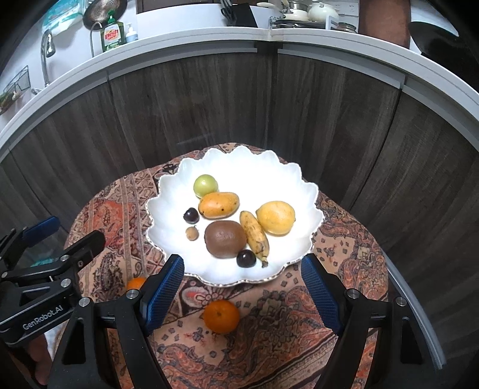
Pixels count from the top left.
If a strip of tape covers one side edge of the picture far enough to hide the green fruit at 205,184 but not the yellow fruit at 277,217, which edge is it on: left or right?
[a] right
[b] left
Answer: b
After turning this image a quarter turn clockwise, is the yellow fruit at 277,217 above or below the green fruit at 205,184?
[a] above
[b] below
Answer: b
